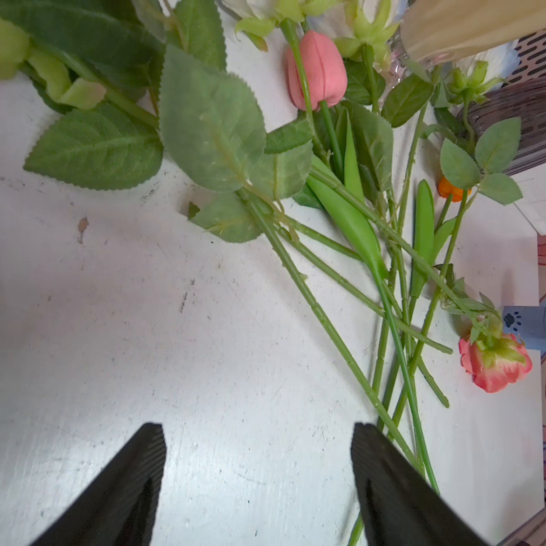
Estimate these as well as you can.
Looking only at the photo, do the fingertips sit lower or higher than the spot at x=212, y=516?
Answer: higher
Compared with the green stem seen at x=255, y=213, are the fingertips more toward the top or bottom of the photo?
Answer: bottom
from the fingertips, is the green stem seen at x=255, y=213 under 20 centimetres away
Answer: yes
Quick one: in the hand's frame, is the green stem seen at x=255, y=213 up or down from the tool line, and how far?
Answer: 4.3 centimetres up
